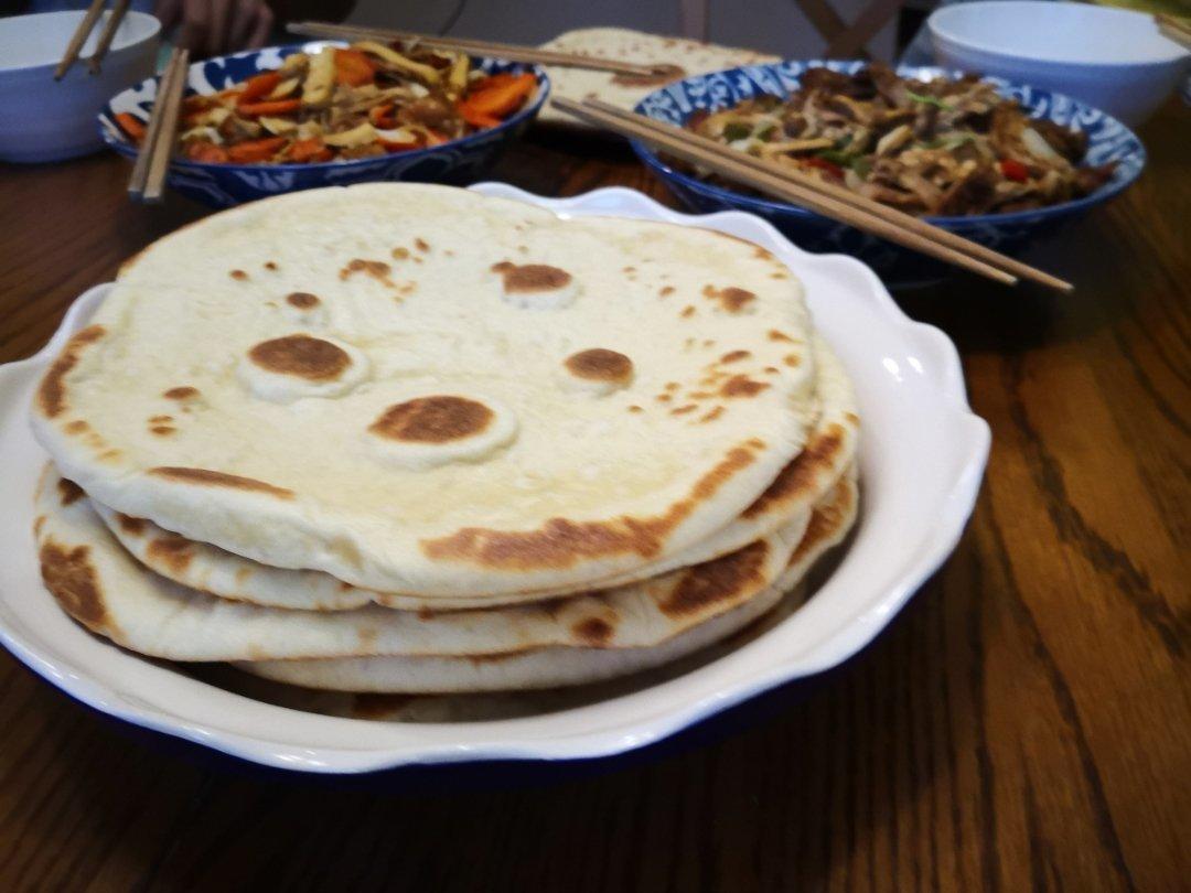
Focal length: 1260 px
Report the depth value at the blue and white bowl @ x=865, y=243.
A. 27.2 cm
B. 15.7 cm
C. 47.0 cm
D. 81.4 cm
C
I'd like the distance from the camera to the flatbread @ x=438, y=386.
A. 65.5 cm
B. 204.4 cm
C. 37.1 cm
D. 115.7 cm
C
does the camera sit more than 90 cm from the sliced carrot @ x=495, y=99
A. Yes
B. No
B
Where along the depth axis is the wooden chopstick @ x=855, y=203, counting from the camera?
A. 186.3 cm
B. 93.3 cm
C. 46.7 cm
C
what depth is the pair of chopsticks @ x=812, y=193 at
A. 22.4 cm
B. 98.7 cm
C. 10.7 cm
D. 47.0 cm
D
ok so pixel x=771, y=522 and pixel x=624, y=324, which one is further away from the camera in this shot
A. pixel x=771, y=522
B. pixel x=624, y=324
B
